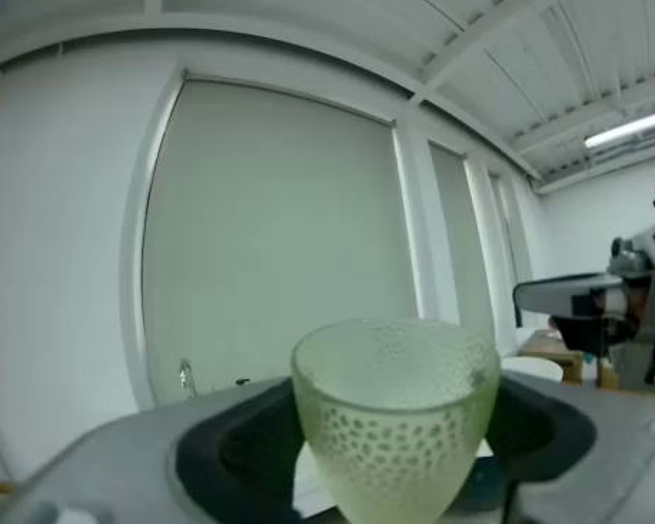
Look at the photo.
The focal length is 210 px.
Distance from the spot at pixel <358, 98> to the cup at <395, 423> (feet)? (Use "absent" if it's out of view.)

The real-world distance between the cup at <395, 423> and the spot at pixel <358, 98> is approximately 7.2ft.

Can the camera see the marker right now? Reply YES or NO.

NO

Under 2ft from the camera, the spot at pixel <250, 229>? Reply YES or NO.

NO

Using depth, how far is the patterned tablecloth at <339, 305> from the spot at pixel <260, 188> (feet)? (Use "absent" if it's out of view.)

absent

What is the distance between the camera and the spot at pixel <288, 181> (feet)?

The camera is separated from the spot at pixel <288, 181> by 4.6ft.

